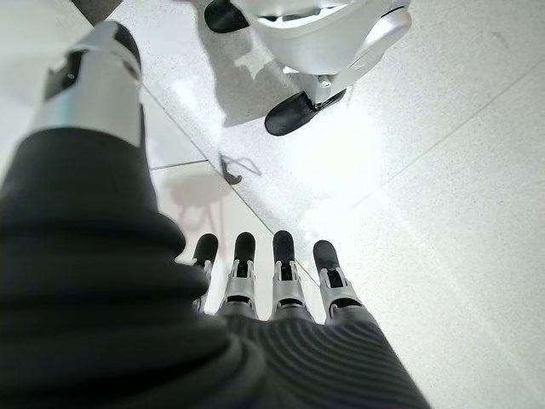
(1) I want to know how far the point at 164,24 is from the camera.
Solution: ~50.5 cm
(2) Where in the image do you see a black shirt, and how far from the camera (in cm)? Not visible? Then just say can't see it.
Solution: can't see it
